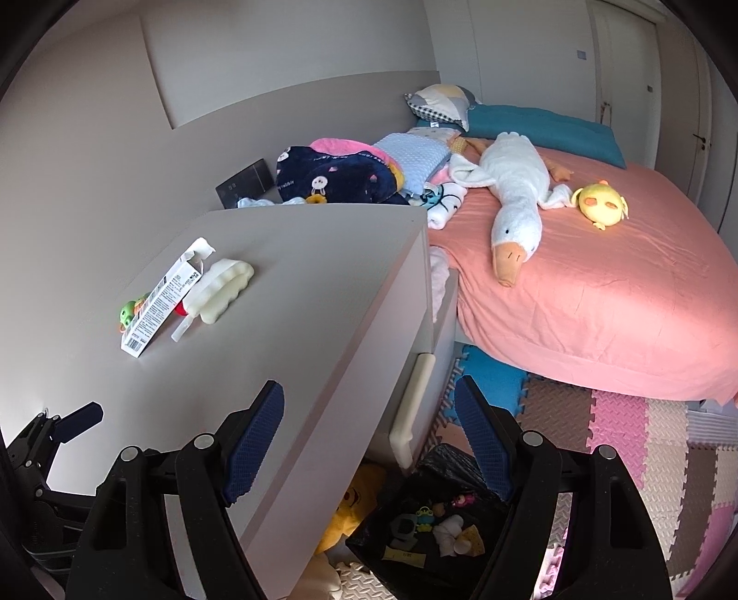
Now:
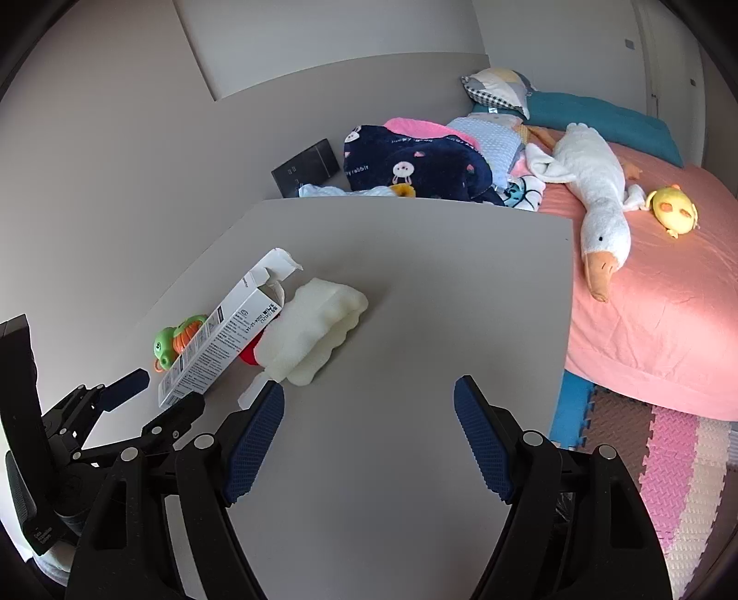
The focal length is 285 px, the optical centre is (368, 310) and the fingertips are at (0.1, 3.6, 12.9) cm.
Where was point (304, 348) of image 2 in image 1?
[208, 294]
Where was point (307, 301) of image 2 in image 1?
[215, 269]
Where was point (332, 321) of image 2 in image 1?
[227, 279]
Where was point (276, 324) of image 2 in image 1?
[197, 285]
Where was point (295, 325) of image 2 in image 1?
[206, 282]
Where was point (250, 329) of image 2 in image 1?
[182, 289]
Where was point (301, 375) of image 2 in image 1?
[209, 314]
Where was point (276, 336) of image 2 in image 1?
[196, 290]
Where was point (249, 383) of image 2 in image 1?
[179, 324]
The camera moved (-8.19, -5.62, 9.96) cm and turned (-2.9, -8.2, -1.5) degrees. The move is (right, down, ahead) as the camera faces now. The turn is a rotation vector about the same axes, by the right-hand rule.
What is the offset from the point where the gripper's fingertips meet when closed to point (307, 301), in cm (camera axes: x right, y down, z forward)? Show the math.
Same point in image 1: (215, 269)
Lens distortion: too large to triangulate
Estimated depth ≈ 19.5 cm
Right of the camera ≈ -4.3 cm
Down from the camera ≈ -0.7 cm
From the fingertips = (right, down, depth) - fingertips = (-4.3, -0.7, 19.5) - (0.1, 3.6, 12.9) = (-4.4, -4.3, 6.6) cm
Between the fingers? no
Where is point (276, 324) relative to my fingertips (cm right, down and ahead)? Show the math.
Same point in image 1: (197, 285)
Lens distortion: too large to triangulate
Estimated depth ≈ 19.1 cm
Right of the camera ≈ -6.4 cm
Down from the camera ≈ 0.9 cm
From the fingertips = (right, down, depth) - fingertips = (-6.4, 0.9, 19.1) - (0.1, 3.6, 12.9) = (-6.5, -2.7, 6.2) cm
Between the fingers? no
